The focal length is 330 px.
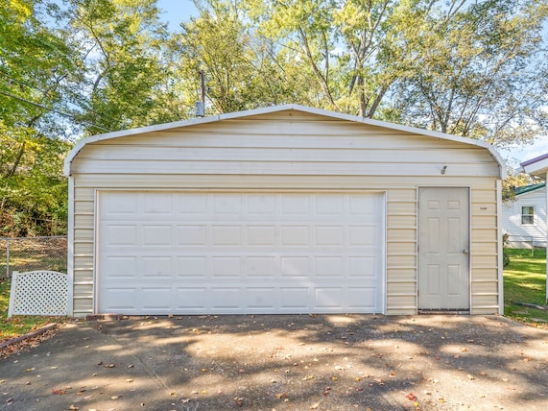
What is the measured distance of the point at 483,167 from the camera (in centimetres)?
544

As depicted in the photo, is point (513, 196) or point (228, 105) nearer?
point (513, 196)

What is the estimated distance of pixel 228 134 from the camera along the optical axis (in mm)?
5506

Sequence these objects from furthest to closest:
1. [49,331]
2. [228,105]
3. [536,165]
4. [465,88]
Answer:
[228,105], [465,88], [536,165], [49,331]

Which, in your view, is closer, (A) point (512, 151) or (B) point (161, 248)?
(B) point (161, 248)

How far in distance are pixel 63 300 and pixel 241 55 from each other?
13240mm

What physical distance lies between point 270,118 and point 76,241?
3697mm

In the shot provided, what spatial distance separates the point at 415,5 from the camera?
1364 centimetres

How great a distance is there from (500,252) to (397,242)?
1.77m

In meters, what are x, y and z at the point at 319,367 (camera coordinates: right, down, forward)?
(0.49, 1.75, 3.57)

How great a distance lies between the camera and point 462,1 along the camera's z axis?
1360cm

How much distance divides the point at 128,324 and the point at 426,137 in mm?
5637

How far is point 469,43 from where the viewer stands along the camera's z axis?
11061 millimetres

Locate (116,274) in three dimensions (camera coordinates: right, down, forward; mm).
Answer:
(-2563, 1120, 5517)

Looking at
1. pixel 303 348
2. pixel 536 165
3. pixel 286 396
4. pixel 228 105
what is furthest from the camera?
pixel 228 105

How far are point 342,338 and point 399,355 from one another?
0.81 metres

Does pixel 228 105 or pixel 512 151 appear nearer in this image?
pixel 512 151

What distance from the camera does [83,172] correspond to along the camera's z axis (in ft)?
17.8

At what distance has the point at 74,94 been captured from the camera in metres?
11.4

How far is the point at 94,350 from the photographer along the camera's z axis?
417 cm

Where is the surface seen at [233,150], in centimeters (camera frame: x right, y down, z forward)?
(-66, -91, 550)

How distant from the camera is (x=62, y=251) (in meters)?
10.9

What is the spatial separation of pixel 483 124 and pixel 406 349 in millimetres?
11490
